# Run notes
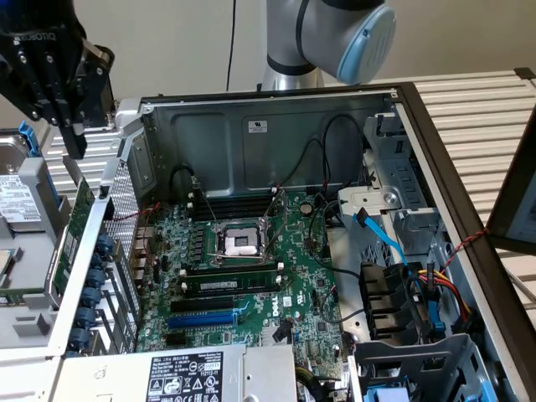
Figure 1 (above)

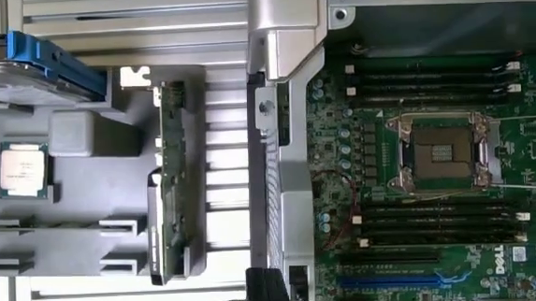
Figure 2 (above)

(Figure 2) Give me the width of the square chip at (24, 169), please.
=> Approximately 4.5 cm
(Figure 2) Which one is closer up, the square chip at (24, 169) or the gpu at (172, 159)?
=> The gpu
